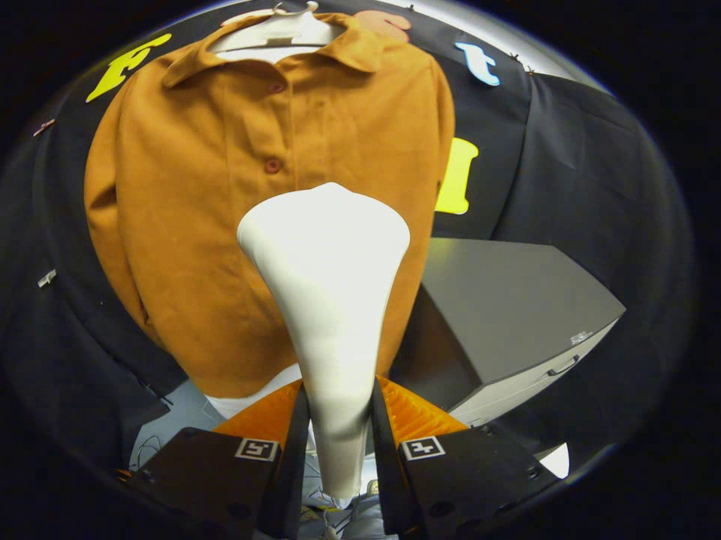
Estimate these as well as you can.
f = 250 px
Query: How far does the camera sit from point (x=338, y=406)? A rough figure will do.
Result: About 10 cm.
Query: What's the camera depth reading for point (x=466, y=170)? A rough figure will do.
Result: About 76 cm.
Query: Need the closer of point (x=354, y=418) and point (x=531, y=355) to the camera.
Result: Point (x=354, y=418).
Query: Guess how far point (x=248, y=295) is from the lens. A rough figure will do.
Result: About 25 cm.
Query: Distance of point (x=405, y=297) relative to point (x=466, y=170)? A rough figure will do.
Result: About 73 cm.
